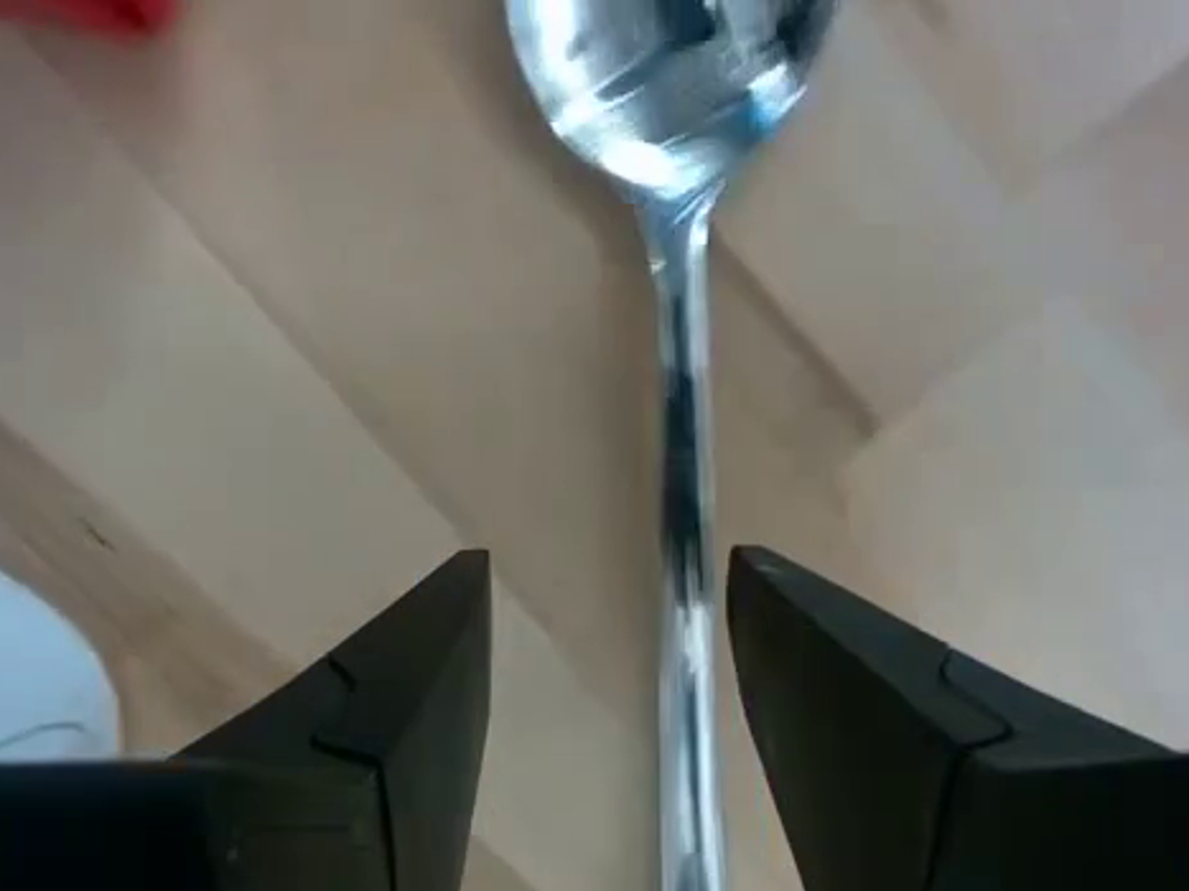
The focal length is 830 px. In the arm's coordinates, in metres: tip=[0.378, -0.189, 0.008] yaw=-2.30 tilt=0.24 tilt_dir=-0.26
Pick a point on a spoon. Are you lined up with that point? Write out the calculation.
Spoon: at (675, 75)
Spot straight below the gripper: (629, 563)
Offset right in the image ≈ 0.005 m
Offset up in the image ≈ 0.068 m
Image right, in the arm's axes = (cos(yaw), sin(yaw)) = (cos(-2.30), sin(-2.30)) = (-0.666, -0.746)
Image up, in the arm's axes = (-sin(yaw), cos(yaw)) = (0.746, -0.666)
Move = offset right × image right + offset up × image up = 0.005 × (-0.666, -0.746) + 0.068 × (0.746, -0.666) = (0.047, -0.049) m
Goal = tip + move = (0.378, -0.189) + (0.047, -0.049) = (0.425, -0.238) m
Length of the move = √(0.047² + (-0.049)²) = 0.068 m
Lined up (within 0.02 m)? 0.068 ≥ 0.02, so no
